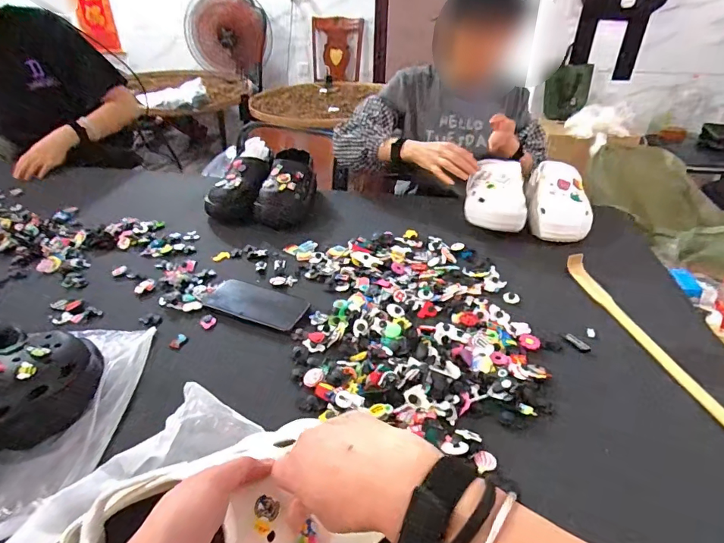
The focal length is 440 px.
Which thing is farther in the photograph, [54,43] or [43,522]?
[54,43]

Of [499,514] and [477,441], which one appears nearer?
[499,514]

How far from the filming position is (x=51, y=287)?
74.0cm

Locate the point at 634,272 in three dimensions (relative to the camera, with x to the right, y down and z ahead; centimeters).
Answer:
(48.9, 0.2, 81.4)

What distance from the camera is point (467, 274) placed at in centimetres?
77.5

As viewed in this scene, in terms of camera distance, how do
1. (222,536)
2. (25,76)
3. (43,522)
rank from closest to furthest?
(222,536) < (43,522) < (25,76)

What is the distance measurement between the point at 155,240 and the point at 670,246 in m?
1.09

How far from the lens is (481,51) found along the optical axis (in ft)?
3.65

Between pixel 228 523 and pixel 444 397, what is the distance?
11.98 inches

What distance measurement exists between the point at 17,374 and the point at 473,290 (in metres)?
0.62

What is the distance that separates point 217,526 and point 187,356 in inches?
13.36

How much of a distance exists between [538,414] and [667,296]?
0.40 meters

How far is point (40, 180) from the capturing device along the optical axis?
1077 millimetres

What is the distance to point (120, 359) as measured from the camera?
22.73 inches

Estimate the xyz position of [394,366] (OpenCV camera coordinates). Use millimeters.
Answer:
(42, 123, 576)

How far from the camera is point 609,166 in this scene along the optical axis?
1.18 m

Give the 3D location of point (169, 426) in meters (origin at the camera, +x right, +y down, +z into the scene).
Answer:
(-0.191, 0.154, 0.436)

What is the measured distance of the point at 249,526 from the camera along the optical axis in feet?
1.07

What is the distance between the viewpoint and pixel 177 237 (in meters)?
0.84

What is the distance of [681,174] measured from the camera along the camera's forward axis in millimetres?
1092

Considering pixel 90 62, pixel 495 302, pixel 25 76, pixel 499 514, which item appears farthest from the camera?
pixel 90 62

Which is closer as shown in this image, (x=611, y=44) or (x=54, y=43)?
(x=54, y=43)

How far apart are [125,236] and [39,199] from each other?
0.46 m
